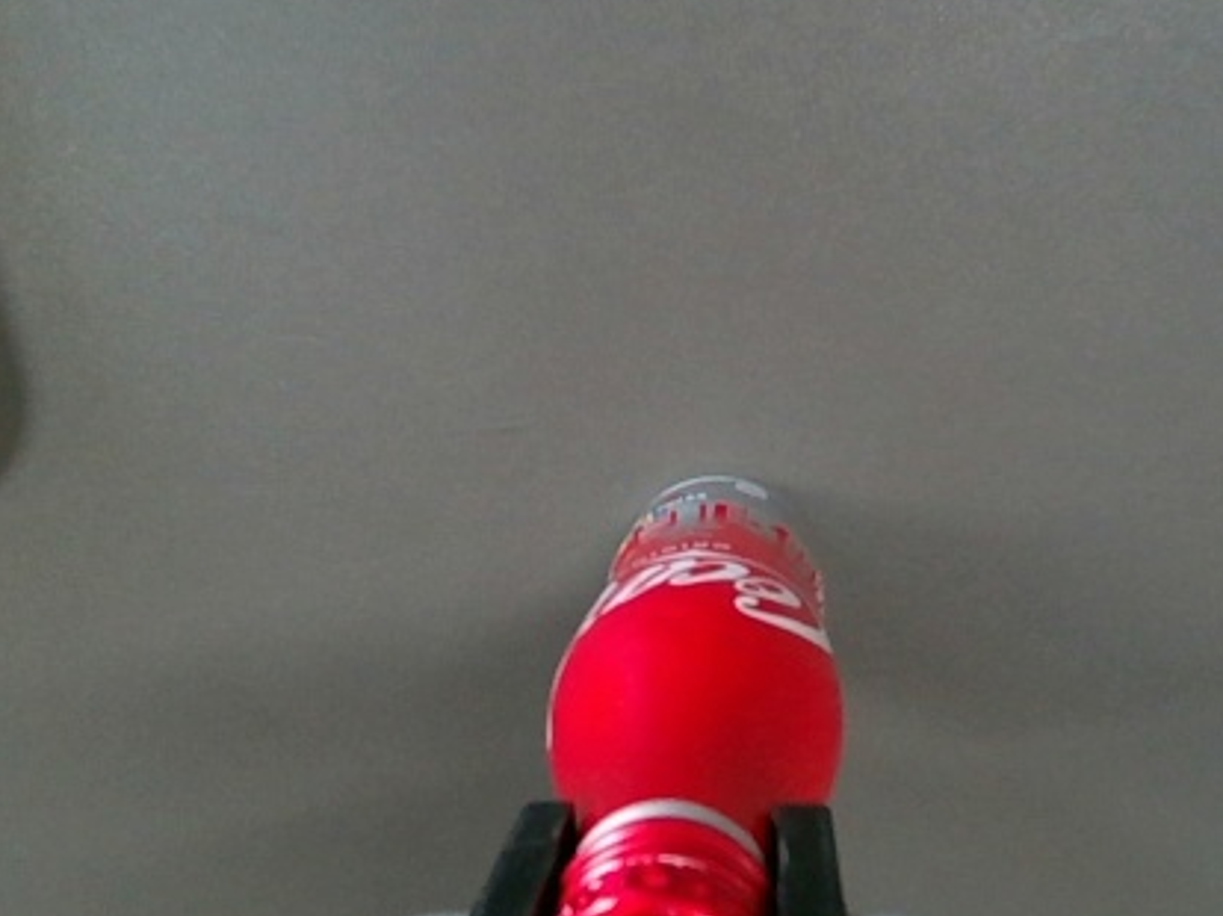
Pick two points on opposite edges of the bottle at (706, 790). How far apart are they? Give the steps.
Actual size: about 3.8 cm
Opposite edges: (559, 790), (828, 790)
Apparent size = 828 - 559 = 269 px
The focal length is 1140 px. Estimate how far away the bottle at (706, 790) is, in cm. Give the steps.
Depth = focal length * actual size / apparent size = 1140 * 3.8 / 269 = 16.1 cm
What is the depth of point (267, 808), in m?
0.313
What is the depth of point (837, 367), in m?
0.292
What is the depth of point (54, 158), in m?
0.284
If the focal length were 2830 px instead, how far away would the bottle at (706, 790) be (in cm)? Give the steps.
Depth = focal length * actual size / apparent size = 2830 * 3.8 / 269 = 40.0 cm
